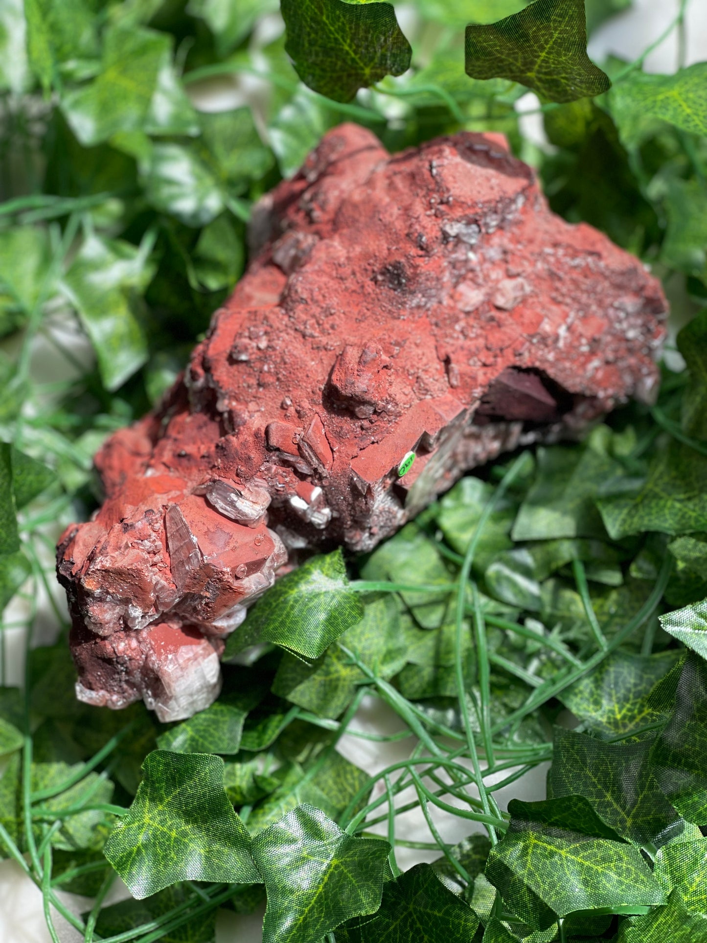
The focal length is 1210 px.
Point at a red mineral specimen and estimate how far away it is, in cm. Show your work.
Position in the image: (346, 393)
Edges: (73, 638), (549, 214)
Span in pixels = sqrt((549 - 73)^2 + (638 - 214)^2) = 637 px
Real span: about 15.3 cm
Distance = focal length * real span / span in pixels = 1210 * 15.3 / 637 = 29.1 cm
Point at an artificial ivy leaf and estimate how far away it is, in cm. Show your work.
Position in the image: (566, 864)
Edges: (491, 849), (659, 885)
Span in pixels = sqrt((659 - 491)^2 + (885 - 849)^2) = 172 px
Real span: about 3.7 cm
Distance = focal length * real span / span in pixels = 1210 * 3.7 / 172 = 26.0 cm
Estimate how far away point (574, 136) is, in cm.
35.2
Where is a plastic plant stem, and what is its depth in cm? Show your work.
Position in the image: (480, 654)
Edges: (491, 840), (522, 452)
Span in pixels = sqrt((522 - 491)^2 + (840 - 452)^2) = 389 px
Real span: about 9.9 cm
Distance = focal length * real span / span in pixels = 1210 * 9.9 / 389 = 30.8 cm
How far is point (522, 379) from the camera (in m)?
0.304
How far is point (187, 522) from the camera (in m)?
0.274
